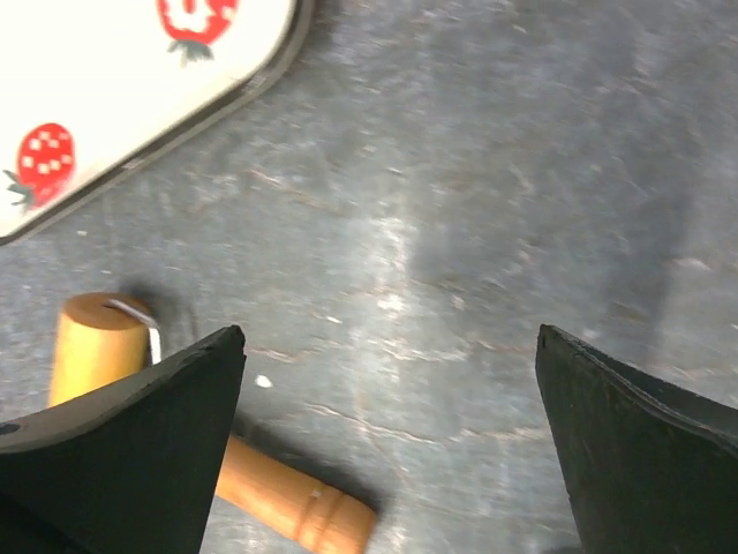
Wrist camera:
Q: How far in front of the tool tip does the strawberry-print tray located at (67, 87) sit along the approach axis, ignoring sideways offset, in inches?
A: 6.3in
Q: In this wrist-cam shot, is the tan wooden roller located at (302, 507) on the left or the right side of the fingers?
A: left
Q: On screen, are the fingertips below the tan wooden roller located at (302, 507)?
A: no
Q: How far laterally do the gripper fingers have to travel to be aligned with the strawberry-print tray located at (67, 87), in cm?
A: left 17.0cm
